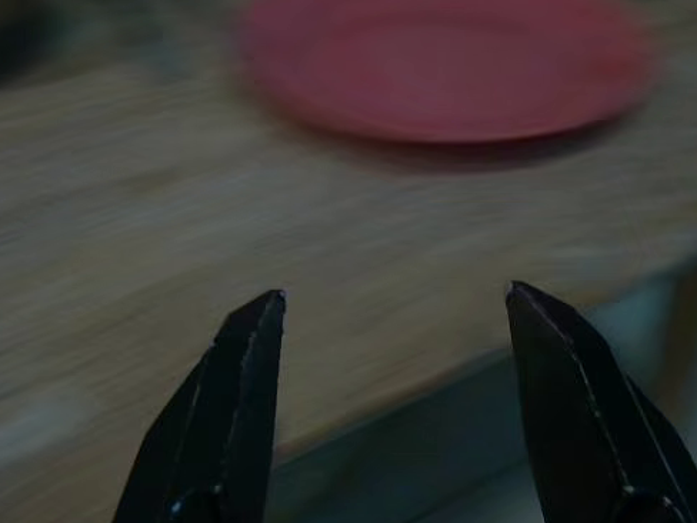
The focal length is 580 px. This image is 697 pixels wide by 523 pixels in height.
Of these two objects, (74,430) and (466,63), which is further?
(466,63)

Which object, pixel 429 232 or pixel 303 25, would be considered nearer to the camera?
pixel 429 232

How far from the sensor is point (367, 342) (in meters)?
0.191

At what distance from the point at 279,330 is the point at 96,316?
0.388 feet

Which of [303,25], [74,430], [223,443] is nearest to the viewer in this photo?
[223,443]

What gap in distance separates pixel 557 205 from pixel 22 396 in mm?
200

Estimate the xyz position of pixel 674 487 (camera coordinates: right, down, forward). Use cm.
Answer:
(3.6, 2.5, 6.5)

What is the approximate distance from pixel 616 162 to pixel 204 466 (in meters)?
0.235

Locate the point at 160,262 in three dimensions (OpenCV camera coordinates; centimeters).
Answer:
(-6.8, 0.0, 21.3)

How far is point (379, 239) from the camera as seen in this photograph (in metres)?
0.221

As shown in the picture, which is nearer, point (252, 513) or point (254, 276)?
point (252, 513)

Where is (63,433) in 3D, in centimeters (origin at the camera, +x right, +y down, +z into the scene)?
(-8.0, 4.8, 16.6)

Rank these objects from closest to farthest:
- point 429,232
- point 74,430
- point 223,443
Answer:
point 223,443 → point 74,430 → point 429,232

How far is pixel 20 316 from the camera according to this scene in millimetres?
196

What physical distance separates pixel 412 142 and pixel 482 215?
49mm

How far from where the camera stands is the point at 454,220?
0.749 feet

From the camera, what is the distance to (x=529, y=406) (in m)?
0.094

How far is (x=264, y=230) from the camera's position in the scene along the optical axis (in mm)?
225

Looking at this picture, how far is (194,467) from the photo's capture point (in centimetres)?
6.9

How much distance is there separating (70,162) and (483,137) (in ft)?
0.590

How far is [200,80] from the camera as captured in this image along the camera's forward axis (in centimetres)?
29.7

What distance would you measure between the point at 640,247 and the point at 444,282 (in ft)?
0.253

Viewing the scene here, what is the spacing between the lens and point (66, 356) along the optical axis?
18.5cm
